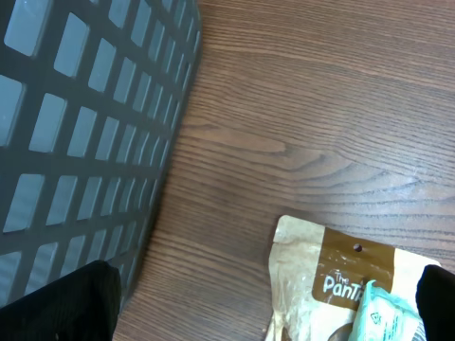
the brown snack bag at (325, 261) left/right of gripper	right
remaining stroke from the gripper tips to the brown snack bag (centimeters)	13.8
